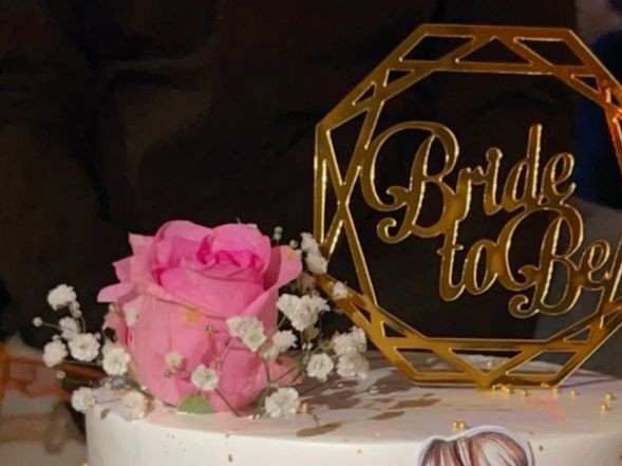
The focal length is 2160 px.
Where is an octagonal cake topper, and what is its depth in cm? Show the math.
Pixel: (498, 205)
Endpoints: (391, 56), (584, 360)
Span in pixels = sqrt((584 - 391)**2 + (360 - 56)**2) = 360 px
Actual span ~ 11.5 cm
Depth = focal length * actual span / span in pixels = 2160 * 11.5 / 360 = 69.0 cm
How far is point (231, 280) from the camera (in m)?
0.637
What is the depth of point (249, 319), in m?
0.628
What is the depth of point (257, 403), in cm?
65.8
